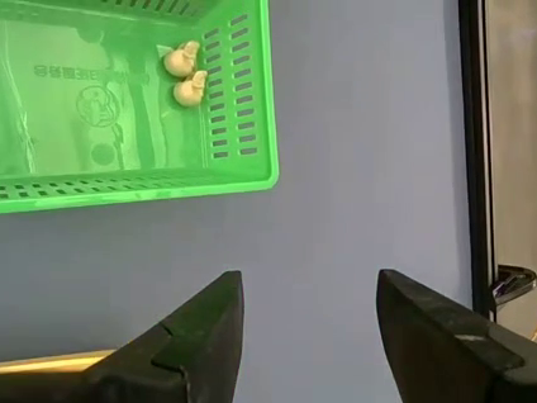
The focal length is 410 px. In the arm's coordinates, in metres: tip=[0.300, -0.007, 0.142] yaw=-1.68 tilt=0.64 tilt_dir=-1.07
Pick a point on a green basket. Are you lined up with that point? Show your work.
Green basket: pixel (42, 122)
Spot straight below the gripper: (150, 257)
Offset right in the picture ≈ -0.056 m
Offset up in the picture ≈ 0.070 m
Picture right, in the arm's axes = (cos(yaw), sin(yaw)) = (cos(-1.68), sin(-1.68)) = (-0.109, -0.994)
Picture up, in the arm's axes = (-sin(yaw), cos(yaw)) = (0.994, -0.109)
Move = offset right × picture right + offset up × picture up = -0.056 × (-0.109, -0.994) + 0.070 × (0.994, -0.109) = (0.076, 0.048) m
Goal = tip + move = (0.300, -0.007) + (0.076, 0.048) = (0.376, 0.041) m
Distance to move = √(0.076² + 0.048²) = 0.090 m
Lined up (within 0.02 m)? 0.090 ≥ 0.02, so no
